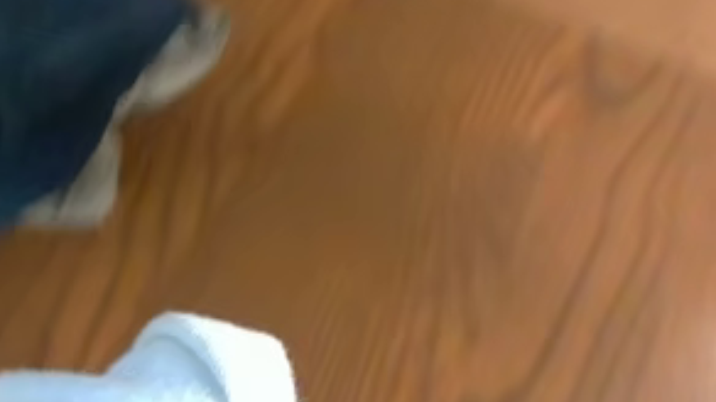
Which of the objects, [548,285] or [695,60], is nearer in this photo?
[548,285]

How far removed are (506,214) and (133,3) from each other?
0.942 ft

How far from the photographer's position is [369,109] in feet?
1.953

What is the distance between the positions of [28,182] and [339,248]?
0.636ft

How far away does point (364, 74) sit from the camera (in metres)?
0.619

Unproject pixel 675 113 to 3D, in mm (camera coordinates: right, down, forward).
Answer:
(246, -70, 668)

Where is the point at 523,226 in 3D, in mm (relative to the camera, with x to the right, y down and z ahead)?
(107, 16, 555)

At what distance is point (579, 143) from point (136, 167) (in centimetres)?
32.8

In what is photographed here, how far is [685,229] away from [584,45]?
195mm

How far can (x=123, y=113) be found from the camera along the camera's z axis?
53.1 cm

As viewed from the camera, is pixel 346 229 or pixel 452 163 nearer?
pixel 346 229

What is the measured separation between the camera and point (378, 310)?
1.588ft

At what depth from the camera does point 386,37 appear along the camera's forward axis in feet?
2.148

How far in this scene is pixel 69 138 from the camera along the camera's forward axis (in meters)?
0.449

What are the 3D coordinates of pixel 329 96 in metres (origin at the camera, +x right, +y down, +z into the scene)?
(-0.023, -0.078, 0.594)

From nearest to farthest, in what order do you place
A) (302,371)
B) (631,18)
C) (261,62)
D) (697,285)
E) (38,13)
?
(302,371) < (38,13) < (697,285) < (261,62) < (631,18)

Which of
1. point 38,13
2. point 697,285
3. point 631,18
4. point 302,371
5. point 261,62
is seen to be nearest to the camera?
point 302,371

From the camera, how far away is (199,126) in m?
0.546

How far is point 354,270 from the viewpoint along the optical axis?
49.8 cm

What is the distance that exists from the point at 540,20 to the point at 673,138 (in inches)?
5.95

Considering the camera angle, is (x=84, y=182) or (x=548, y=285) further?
(x=548, y=285)

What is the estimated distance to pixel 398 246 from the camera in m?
0.519

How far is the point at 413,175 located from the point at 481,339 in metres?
0.128
